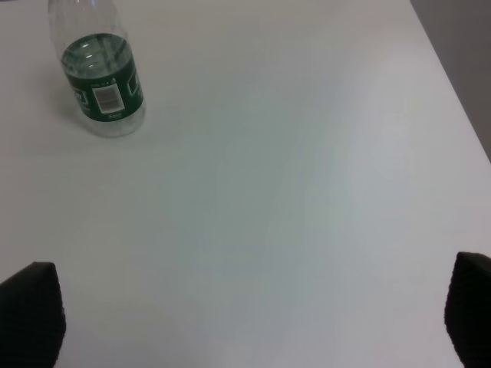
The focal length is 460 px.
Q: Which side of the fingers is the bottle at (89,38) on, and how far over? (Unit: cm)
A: left 12.7 cm
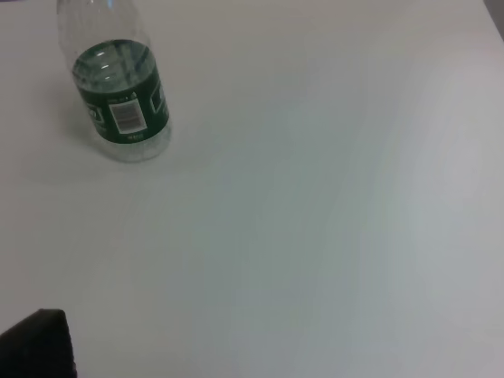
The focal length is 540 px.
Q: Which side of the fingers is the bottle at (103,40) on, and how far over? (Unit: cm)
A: left 12.8 cm
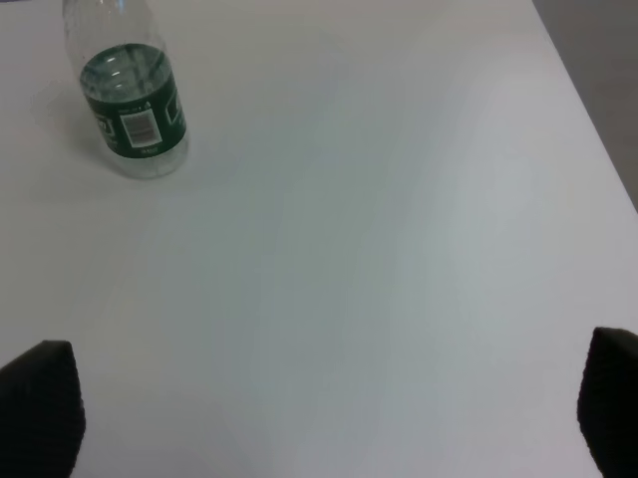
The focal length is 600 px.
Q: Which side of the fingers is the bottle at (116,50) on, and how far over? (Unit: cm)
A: left 12.7 cm
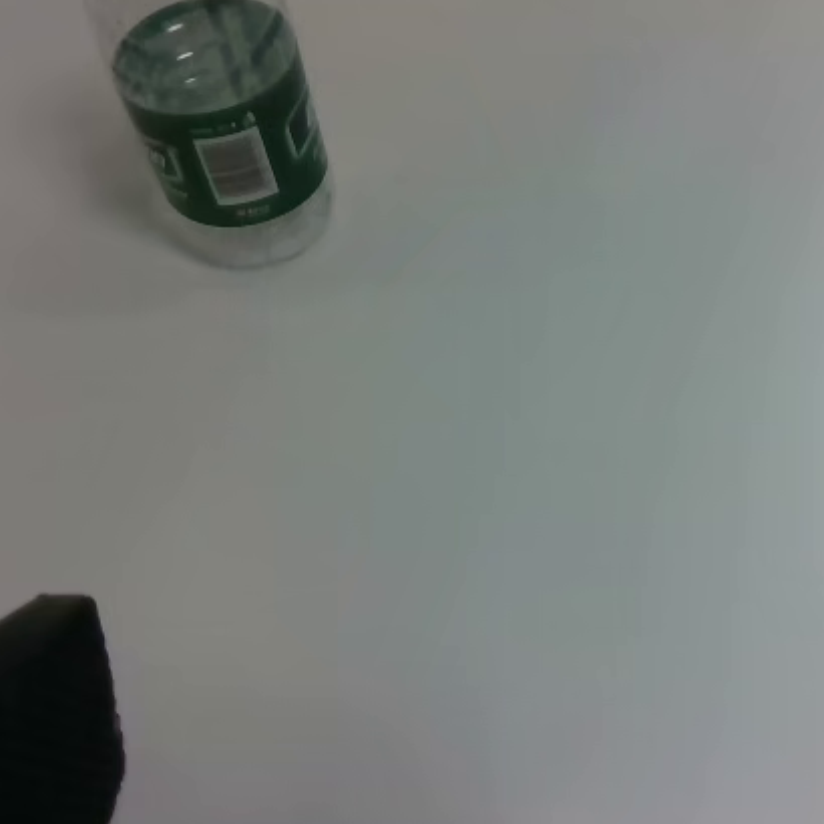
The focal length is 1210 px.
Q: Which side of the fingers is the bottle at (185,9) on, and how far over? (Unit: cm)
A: left 12.7 cm
